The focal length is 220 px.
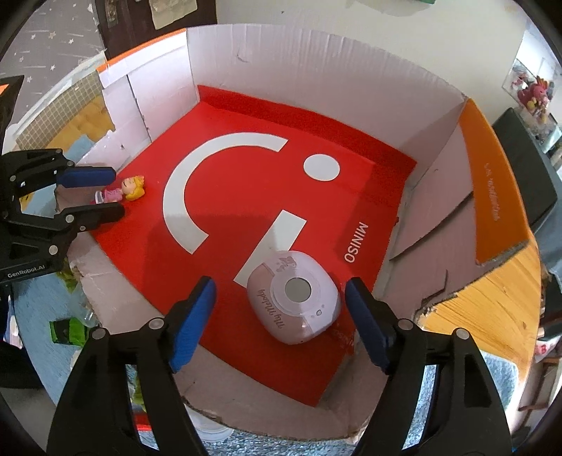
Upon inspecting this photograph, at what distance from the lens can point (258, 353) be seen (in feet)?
0.43

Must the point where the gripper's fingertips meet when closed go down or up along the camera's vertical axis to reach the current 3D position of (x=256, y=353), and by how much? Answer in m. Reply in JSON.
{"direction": "down", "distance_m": 0.053}

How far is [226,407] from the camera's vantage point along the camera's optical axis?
0.11m

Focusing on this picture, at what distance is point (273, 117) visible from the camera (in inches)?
9.22

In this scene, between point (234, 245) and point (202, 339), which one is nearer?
point (202, 339)

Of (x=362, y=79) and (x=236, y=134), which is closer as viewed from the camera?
(x=362, y=79)

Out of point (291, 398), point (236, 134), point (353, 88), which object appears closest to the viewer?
point (291, 398)

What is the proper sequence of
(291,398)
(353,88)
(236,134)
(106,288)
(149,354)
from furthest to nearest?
1. (236,134)
2. (353,88)
3. (106,288)
4. (291,398)
5. (149,354)

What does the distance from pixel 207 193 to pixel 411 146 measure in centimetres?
20.7

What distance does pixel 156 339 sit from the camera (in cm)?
6.4

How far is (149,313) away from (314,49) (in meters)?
0.28

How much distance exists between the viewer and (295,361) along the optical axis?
129 millimetres

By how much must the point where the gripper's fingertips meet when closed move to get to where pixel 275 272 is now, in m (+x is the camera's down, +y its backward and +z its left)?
(-0.007, -0.003, 0.003)

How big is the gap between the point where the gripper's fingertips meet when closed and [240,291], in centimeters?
3.8

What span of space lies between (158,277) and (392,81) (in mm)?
262

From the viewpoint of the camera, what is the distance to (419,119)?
155mm

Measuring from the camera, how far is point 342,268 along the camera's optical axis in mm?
160

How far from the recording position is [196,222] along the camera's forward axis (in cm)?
17.5

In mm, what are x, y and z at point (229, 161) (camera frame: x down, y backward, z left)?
(-64, -207, 50)

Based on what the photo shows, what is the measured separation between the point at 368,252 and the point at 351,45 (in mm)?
186

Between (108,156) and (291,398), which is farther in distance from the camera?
(108,156)

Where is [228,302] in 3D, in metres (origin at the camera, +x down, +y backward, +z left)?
(0.056, -0.147, 0.037)

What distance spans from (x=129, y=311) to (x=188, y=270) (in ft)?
0.22

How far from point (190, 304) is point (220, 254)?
7.4 cm

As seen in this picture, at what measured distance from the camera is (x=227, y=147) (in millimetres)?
217

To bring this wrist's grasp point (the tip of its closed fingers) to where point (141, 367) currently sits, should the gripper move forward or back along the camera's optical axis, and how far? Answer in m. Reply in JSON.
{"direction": "back", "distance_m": 0.080}

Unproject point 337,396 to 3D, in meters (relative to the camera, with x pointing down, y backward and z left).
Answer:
(0.117, -0.109, -0.039)
